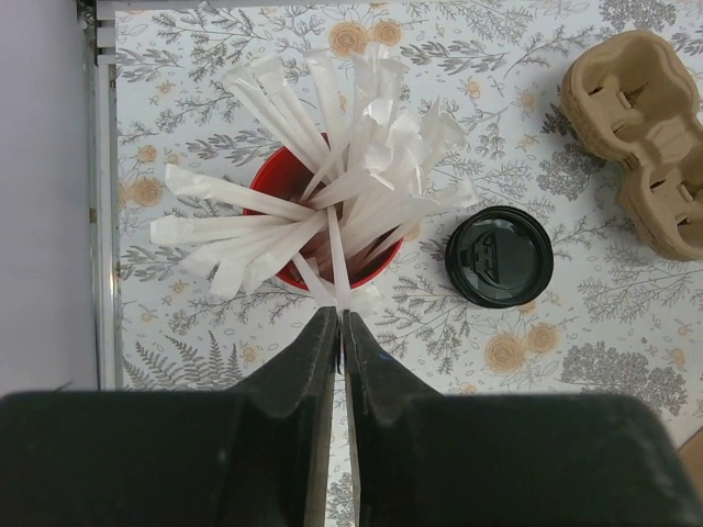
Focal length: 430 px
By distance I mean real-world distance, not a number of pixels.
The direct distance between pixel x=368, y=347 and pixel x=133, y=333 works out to 38 centimeters.
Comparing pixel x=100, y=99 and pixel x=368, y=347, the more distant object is pixel x=100, y=99.
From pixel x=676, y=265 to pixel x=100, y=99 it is 62 centimeters.
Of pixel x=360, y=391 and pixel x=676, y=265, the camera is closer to pixel x=360, y=391.
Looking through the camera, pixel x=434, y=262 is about 43 centimeters away.
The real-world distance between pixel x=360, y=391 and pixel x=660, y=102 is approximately 47 centimeters.
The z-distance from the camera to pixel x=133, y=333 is 42 centimeters.
